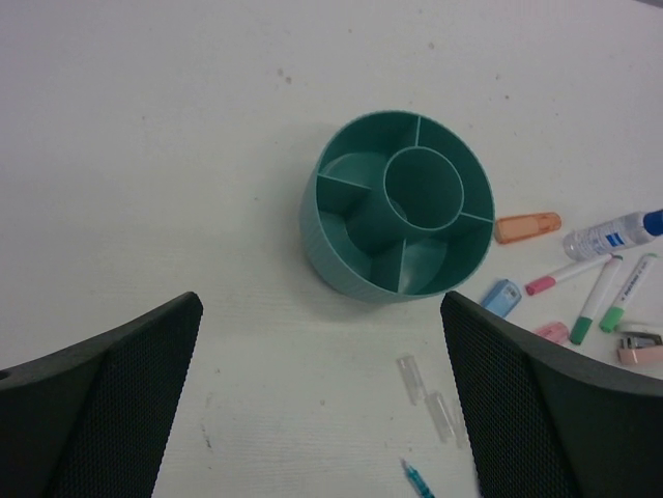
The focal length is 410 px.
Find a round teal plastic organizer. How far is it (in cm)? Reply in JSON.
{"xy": [397, 215], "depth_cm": 27.1}
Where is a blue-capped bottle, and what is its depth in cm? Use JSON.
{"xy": [636, 228], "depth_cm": 37.2}
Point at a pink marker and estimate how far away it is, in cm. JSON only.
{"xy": [542, 284], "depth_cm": 42.3}
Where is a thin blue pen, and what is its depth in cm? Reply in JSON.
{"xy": [412, 472], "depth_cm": 35.1}
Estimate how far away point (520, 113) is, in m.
0.478
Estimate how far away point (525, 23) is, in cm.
51.4
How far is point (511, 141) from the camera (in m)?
0.465
